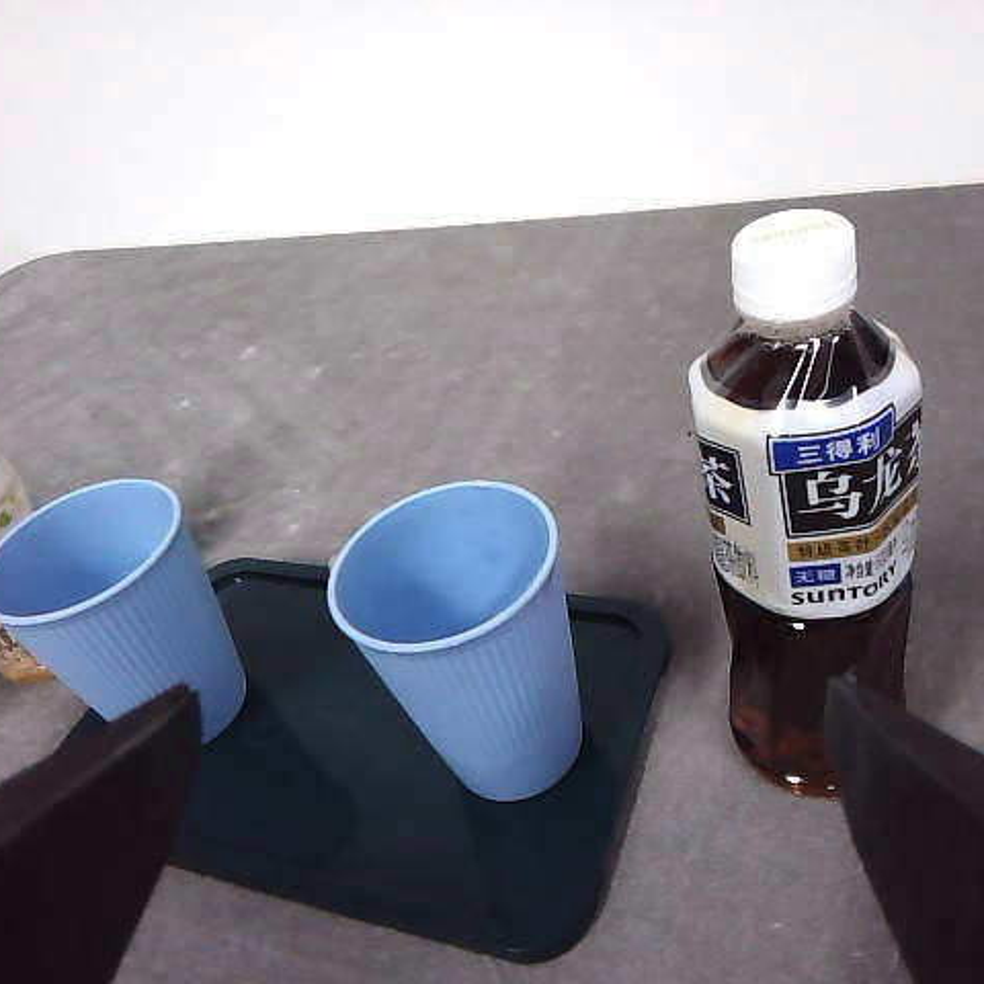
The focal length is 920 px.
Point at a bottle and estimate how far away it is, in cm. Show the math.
Location: (808, 390)
Edges: (707, 515), (917, 489)
Span in pixels = √((917 − 707)² + (515 − 489)²) = 212 px
Physical span ≈ 5.8 cm
Distance from the camera = focal length × physical span ÷ span in pixels = 920 × 5.8 ÷ 212 = 25.2 cm
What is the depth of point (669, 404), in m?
0.538
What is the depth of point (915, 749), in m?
0.099
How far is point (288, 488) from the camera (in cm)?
56.3
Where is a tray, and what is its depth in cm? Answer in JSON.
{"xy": [324, 804], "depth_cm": 38.1}
